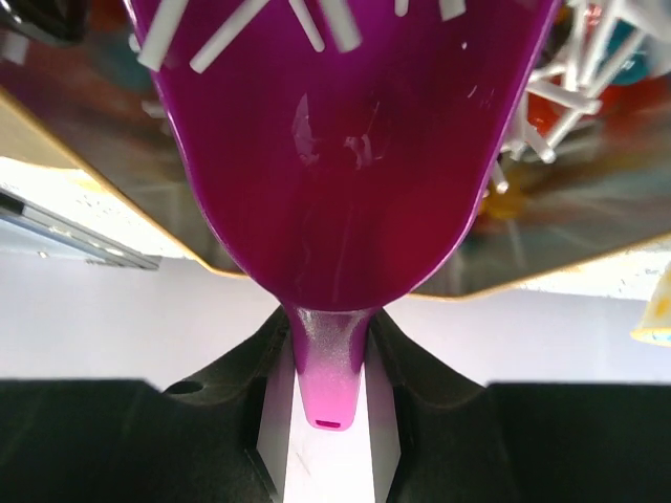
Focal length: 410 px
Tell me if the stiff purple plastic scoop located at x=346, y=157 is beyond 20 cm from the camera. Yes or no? no
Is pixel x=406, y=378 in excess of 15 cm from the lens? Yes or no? no
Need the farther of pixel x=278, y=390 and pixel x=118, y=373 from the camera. pixel x=118, y=373
